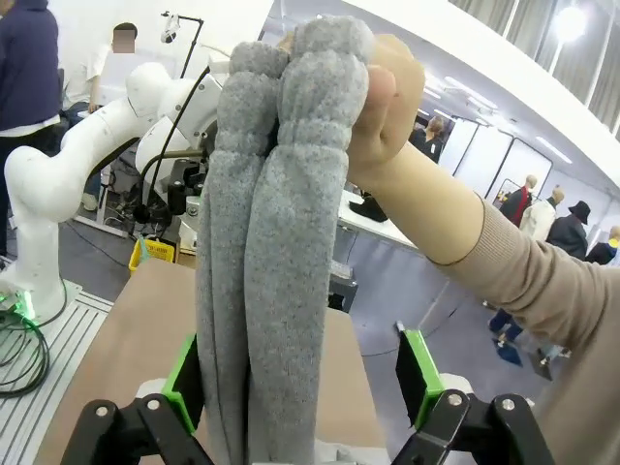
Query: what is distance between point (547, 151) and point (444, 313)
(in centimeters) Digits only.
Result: 408.5
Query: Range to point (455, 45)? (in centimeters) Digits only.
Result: 335.3
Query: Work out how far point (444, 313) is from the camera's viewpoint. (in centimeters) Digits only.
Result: 311.9
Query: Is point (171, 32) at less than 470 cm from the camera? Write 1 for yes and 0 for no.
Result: 1
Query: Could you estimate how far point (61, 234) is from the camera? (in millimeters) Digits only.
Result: 1999
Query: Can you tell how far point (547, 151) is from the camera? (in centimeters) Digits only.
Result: 498.0
